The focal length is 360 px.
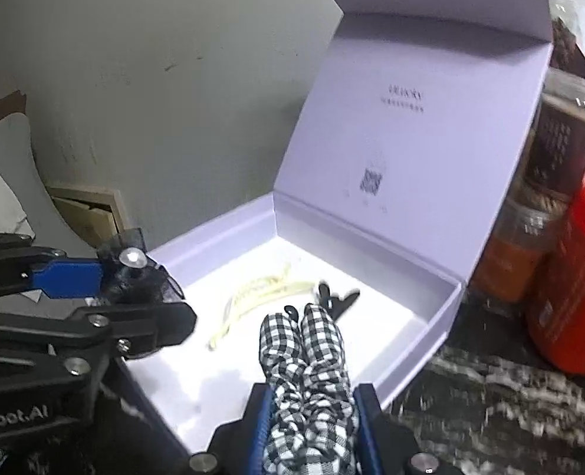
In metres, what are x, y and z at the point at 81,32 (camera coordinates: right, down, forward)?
(-0.457, -0.472, 0.604)

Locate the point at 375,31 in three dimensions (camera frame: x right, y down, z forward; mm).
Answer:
(80, -216, 324)

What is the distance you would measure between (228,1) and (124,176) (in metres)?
0.47

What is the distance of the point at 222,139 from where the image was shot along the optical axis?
593mm

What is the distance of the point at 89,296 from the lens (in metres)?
0.15

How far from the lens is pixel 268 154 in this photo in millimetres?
567

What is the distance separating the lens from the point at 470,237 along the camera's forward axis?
10.06 inches

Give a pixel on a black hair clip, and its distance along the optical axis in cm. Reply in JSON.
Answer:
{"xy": [337, 303], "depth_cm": 29.9}

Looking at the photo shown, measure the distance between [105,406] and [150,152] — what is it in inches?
22.05

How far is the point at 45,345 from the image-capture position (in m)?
0.08

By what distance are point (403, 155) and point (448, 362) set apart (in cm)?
17.9

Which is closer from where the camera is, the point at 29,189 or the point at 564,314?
the point at 564,314

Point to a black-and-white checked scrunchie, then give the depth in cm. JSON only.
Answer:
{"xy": [306, 410], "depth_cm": 10.1}

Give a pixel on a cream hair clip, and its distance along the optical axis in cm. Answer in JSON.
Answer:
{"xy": [256, 298], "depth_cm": 33.0}

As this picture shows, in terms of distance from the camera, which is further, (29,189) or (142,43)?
(29,189)

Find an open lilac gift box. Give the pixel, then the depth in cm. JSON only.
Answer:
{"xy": [424, 339], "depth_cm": 22.6}

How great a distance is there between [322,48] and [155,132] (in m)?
0.37

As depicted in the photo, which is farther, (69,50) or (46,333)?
(69,50)

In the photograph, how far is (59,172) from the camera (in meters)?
0.90

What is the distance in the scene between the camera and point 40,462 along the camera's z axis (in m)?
0.19

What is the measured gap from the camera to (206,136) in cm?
60.6
